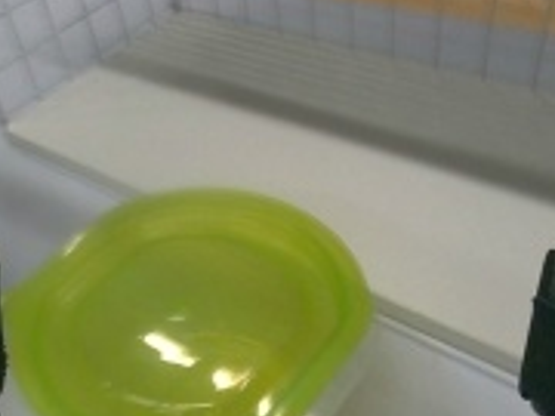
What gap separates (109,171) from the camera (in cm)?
33.0

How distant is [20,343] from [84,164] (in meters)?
0.164

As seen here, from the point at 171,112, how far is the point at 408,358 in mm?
189

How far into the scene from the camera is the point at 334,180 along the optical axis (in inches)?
12.12

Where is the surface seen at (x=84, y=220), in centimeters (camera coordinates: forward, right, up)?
(32.6, -9.6, -0.6)

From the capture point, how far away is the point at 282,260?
0.703ft

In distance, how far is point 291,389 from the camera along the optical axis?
17.2 centimetres

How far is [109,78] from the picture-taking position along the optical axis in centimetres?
39.9

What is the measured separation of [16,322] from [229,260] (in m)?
0.070

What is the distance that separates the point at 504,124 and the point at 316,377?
0.643 ft

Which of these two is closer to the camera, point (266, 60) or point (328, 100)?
point (328, 100)

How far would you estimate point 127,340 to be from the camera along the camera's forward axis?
7.80 inches

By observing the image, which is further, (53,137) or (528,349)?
(53,137)

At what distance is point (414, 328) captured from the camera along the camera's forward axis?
0.254m

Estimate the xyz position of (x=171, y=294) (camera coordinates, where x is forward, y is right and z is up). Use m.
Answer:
(0.212, -0.035, -0.028)

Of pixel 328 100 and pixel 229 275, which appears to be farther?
pixel 328 100

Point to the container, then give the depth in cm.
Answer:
[186,328], 20.2 cm

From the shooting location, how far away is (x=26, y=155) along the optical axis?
0.374m
